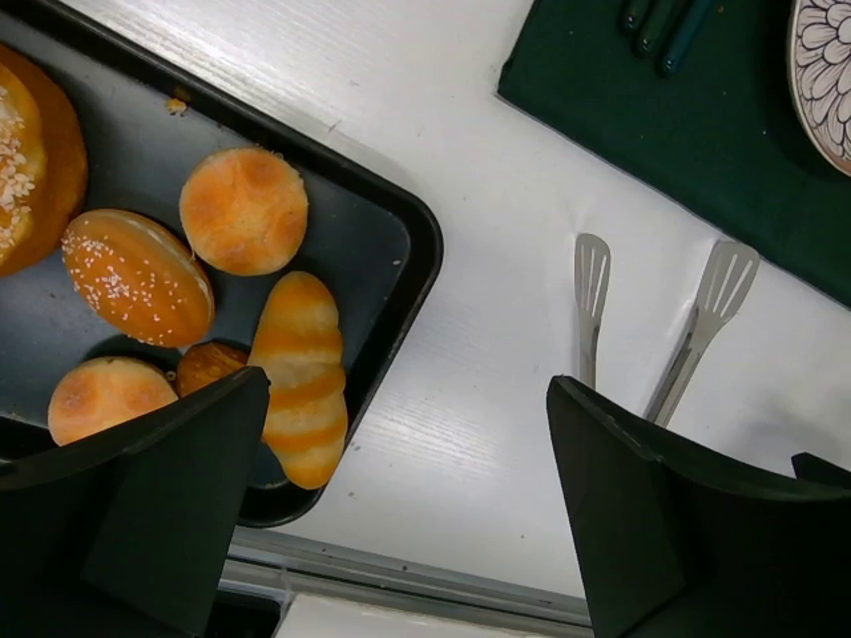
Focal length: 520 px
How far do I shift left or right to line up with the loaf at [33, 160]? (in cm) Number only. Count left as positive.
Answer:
15.1
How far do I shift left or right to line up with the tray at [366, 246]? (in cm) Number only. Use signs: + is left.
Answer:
3.2
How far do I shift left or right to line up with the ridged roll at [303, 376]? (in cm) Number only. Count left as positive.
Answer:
6.3
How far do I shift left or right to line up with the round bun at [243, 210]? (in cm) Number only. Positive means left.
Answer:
8.8
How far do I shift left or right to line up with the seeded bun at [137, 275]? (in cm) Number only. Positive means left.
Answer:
13.7
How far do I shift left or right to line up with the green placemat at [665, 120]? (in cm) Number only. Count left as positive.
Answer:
-16.2
